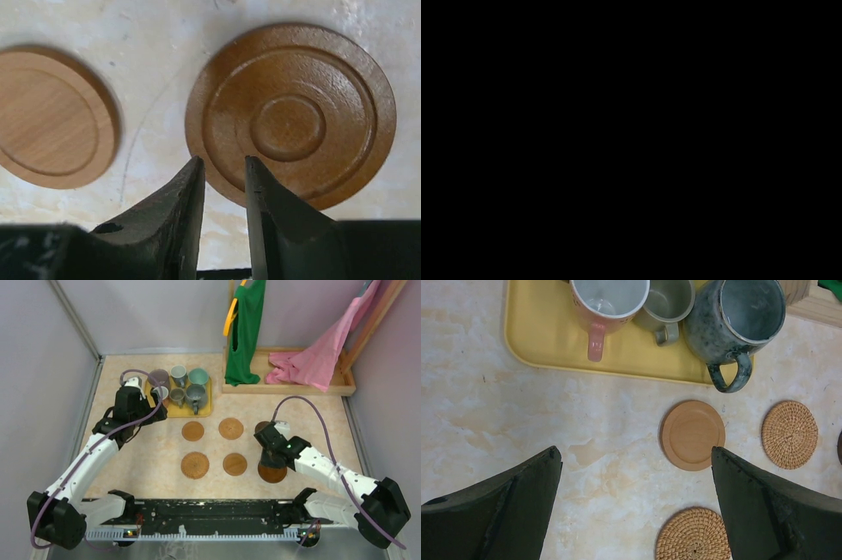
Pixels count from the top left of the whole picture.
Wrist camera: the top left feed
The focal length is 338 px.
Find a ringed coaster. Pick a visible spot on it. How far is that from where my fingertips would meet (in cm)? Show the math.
Where the fingertips would meet: at (225, 162), depth ≈ 14.9 cm
Ringed coaster: at (291, 116), depth ≈ 17.9 cm
Ahead = object depth - fingertip depth = 17.9 - 14.9 = 3.0 cm
Right of the fingertips ≈ 3.5 cm
Down from the fingertips ≈ -2.0 cm
Distance = sqrt(ahead^2 + right^2 + down^2) = sqrt(3.0^2 + 3.5^2 + (-2.0)^2) = 5.0 cm
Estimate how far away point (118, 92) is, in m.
0.188
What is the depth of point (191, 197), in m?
0.103
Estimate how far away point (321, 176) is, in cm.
18.9
